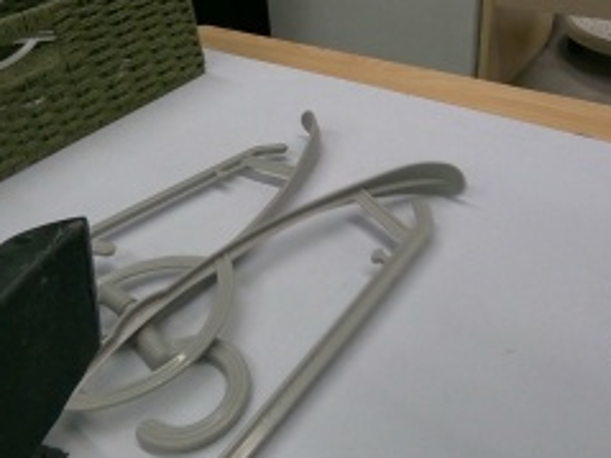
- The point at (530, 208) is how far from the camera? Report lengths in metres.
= 0.363
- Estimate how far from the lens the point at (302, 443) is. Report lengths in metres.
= 0.256
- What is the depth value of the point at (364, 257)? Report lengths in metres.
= 0.347
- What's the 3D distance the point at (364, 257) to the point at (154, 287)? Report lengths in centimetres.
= 13.1
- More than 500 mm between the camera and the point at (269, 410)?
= No.
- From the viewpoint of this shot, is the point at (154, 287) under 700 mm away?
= Yes.
